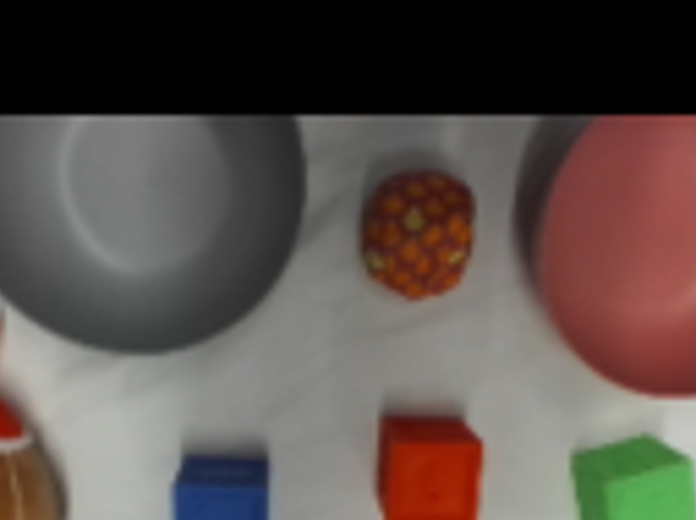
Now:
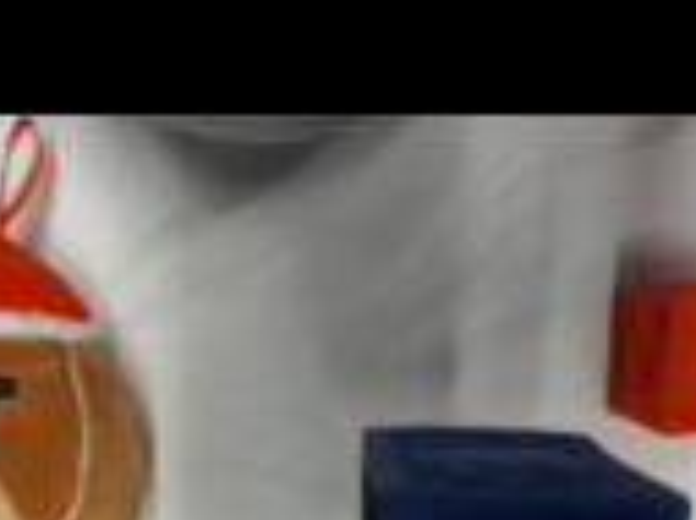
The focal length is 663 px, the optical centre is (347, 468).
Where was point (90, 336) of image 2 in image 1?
[23, 447]
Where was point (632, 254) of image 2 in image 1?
[392, 401]
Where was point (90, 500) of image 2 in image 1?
out of view
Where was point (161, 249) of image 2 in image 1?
[76, 378]
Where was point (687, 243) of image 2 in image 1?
[428, 395]
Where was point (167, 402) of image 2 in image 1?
[78, 475]
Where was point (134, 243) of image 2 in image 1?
[57, 374]
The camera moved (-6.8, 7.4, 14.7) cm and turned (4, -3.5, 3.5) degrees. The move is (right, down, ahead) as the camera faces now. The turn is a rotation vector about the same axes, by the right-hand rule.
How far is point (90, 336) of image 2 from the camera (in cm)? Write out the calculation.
Same point in image 1: (23, 447)
Lens distortion: small
Corrected for the turn = (23, 447) rotated by (-4, 3.5, -3.5) degrees = (72, 511)
Shift in y = 511 - 336 = 175 px
Pixels from centre = 511 - 468 = 43 px
Depth = (focal length × move down - pixels from centre × move ahead) / shift = (663 × 7.4 - 43 × 14.7) / 175 = (4906.2 - 632.1) / 175 = 4274.1 / 175 = 24.4 cm
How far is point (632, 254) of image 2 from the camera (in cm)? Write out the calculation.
Same point in image 1: (392, 401)
Lens distortion: small
Corrected for the turn = (392, 401) rotated by (-4, 3.5, -3.5) degrees = (430, 443)
Shift in x = 430 - 632 = -202 px
Pixels from centre = 430 - 347 = 83 px
Depth = (focal length × move right - pixels from centre × move ahead) / shift = (663 × (-6.8) - 83 × 14.7) / (-202) = (-4508.4 - 1220.1) / (-202) = -5728.5 / (-202) = 28.4 cm
